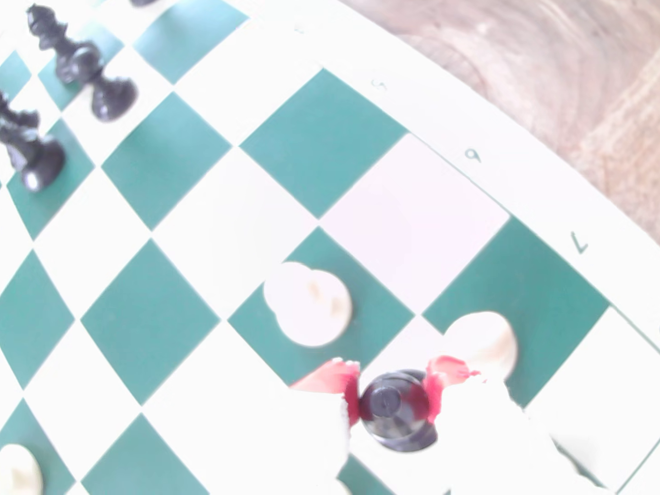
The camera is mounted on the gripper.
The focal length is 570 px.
Question: How far away does the spot at (x=85, y=313) sit from the point where this was shot? (Unit: millimeters) Say it as you would aloud.
Answer: one hundred sixty-one millimetres

Question: Distance of the spot at (x=592, y=116) from the lens? (Unit: millimeters) Say it as you would aloud.
Answer: one hundred fifty millimetres

Question: In this photo, does the spot at (x=581, y=170) lie less than 300 millimetres from the point the shot was taken from? Reply YES or NO.
Answer: YES

Question: depth from camera for the spot at (x=112, y=379)
(Unit: millimeters) Say it as you would aloud.
Answer: one hundred fifty-three millimetres

Question: Roughly how far is the spot at (x=85, y=313) from the spot at (x=37, y=433) in the actual scene? (Unit: millimeters) Say it as you would aloud.
Answer: forty-seven millimetres

Question: Which would the camera see as farther away: the spot at (x=640, y=309) or the spot at (x=413, y=71)?
Answer: the spot at (x=413, y=71)

